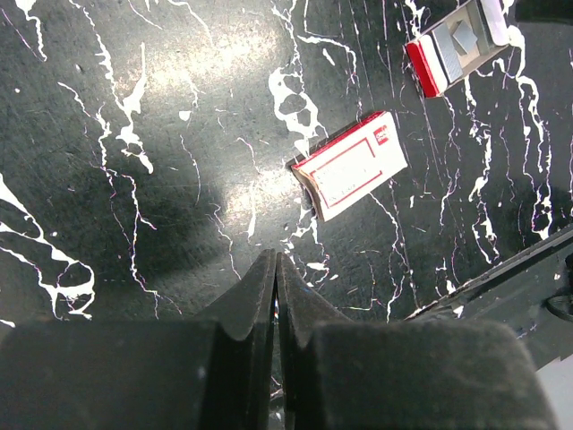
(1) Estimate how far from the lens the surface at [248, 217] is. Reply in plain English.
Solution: Maybe 21.3 centimetres.
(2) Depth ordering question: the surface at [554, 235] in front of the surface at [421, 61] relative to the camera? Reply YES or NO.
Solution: NO.
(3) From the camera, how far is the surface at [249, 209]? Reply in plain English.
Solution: It's about 21.2 centimetres away.
